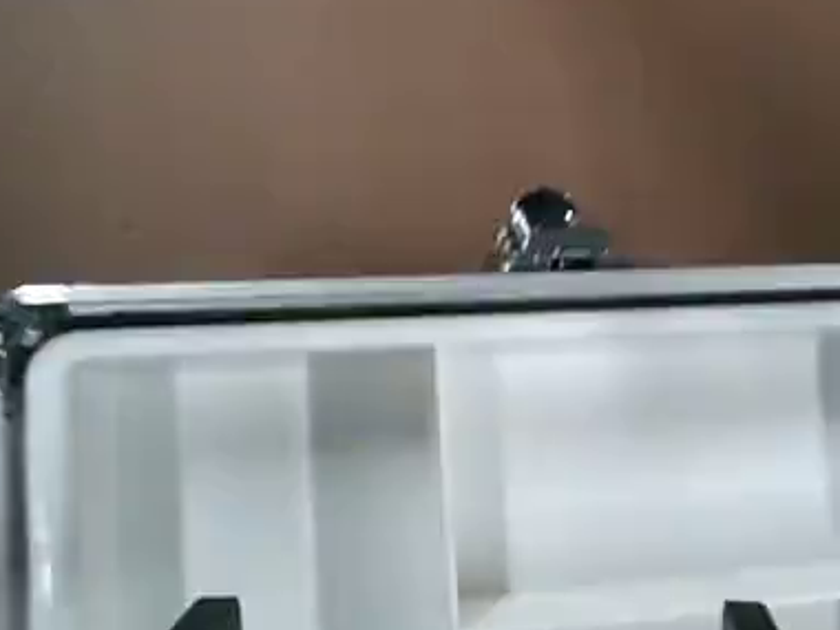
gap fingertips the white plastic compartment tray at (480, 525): 83 millimeters
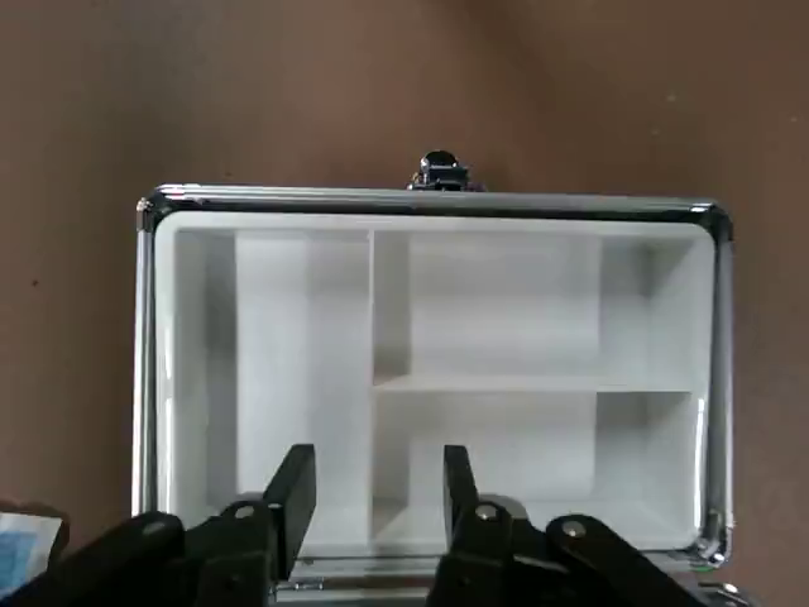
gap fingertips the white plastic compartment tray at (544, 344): 111 millimeters
